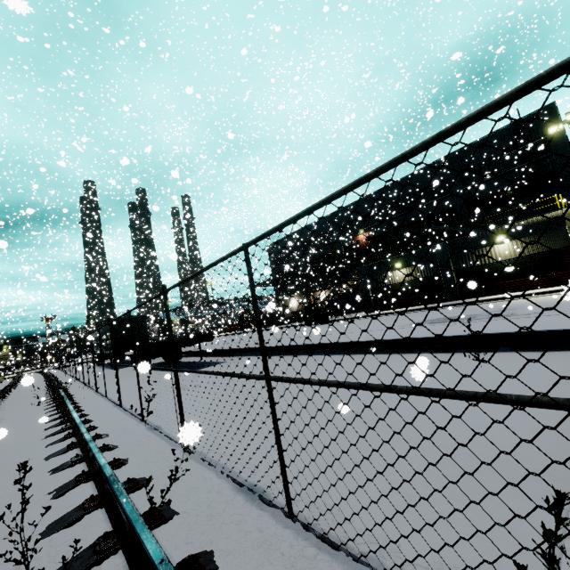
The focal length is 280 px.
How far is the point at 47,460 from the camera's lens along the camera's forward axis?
4.01m

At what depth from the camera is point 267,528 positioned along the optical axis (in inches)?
77.3

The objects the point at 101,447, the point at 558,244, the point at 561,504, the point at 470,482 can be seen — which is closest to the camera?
the point at 561,504

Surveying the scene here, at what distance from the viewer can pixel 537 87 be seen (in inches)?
35.5

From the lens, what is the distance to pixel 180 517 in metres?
2.18

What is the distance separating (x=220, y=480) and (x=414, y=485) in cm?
171

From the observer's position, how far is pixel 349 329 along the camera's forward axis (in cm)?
1780

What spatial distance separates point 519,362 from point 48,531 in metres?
7.66

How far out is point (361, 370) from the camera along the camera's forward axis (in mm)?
7637

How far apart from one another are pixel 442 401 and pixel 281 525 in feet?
12.2

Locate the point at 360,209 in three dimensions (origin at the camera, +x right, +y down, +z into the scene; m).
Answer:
(10.27, -10.27, 38.88)

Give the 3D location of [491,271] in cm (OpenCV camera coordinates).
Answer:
(1572, -105, 2173)

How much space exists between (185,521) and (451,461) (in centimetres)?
248

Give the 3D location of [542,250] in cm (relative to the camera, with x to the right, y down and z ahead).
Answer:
(1751, -233, 1936)

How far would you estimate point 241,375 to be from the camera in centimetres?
241

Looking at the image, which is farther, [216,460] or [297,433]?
[297,433]

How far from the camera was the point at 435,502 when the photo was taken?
2.02 metres

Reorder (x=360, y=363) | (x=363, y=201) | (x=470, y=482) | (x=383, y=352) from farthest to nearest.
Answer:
1. (x=363, y=201)
2. (x=383, y=352)
3. (x=470, y=482)
4. (x=360, y=363)

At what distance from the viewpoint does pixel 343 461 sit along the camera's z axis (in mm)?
2750

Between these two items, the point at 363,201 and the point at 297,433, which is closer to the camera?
the point at 297,433

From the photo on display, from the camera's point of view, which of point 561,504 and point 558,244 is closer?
point 561,504

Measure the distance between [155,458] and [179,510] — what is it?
1.32 meters

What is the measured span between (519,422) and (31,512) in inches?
212
